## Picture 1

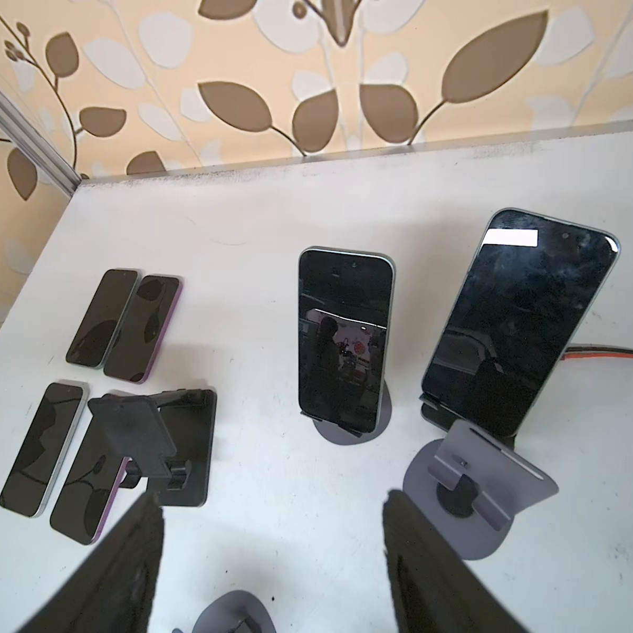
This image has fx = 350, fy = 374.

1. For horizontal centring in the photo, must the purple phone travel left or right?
right
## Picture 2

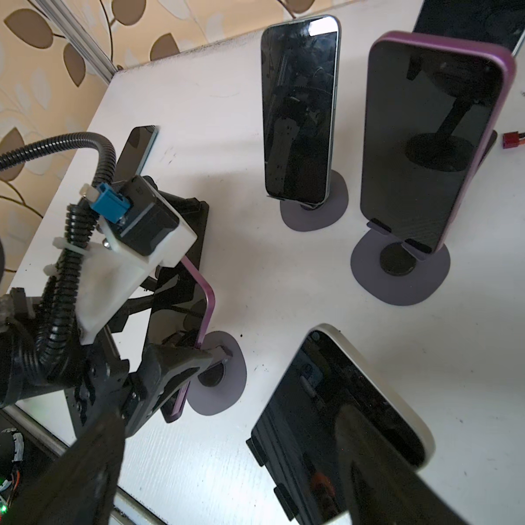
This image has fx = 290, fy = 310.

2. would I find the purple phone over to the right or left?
right
